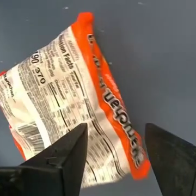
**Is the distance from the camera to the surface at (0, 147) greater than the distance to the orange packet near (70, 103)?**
yes

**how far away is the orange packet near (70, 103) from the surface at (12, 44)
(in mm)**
96 mm

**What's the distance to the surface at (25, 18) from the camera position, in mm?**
157 mm

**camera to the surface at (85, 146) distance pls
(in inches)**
3.8 in

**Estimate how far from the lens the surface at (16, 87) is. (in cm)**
13.4 cm

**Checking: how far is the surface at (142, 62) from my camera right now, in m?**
0.133 m

